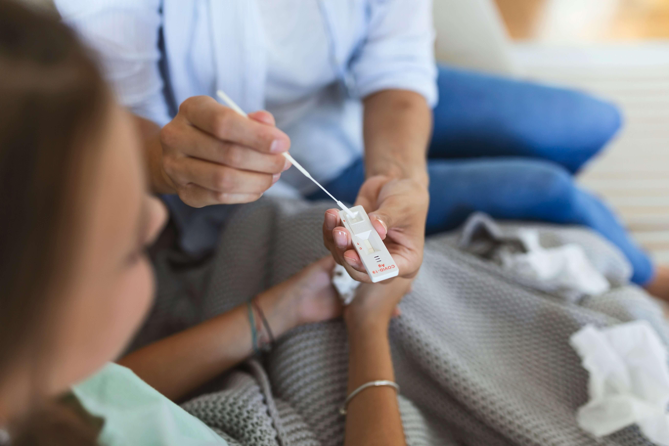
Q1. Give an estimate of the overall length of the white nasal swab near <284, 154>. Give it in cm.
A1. 13.3 centimeters.

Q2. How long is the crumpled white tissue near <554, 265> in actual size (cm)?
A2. 12.6 centimeters.

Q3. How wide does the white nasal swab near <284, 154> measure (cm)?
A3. 0.2 centimeters.

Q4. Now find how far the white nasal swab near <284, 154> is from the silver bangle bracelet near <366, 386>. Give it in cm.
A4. 20.6 centimeters.

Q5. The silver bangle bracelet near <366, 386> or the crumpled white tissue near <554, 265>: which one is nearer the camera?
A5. The silver bangle bracelet.

